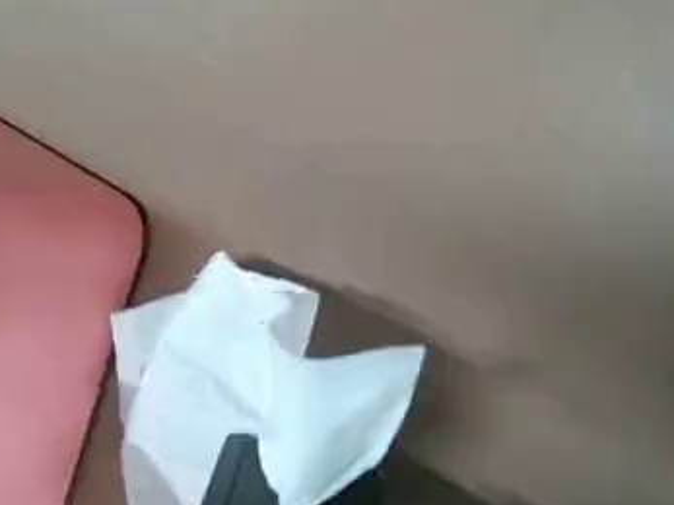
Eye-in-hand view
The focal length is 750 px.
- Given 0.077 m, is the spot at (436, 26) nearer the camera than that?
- Nope
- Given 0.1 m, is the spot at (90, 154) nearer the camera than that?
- Nope
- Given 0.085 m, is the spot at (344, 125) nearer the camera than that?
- Nope
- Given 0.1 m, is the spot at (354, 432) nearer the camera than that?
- Nope
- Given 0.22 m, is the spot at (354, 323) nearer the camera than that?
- Yep
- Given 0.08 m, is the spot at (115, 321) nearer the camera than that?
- Nope
